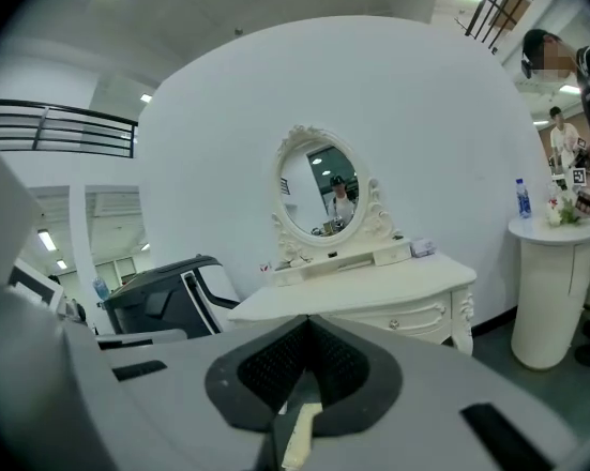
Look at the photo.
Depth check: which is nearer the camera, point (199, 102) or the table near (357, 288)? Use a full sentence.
Looking at point (199, 102) and the table near (357, 288), the camera sits closer to the table near (357, 288).
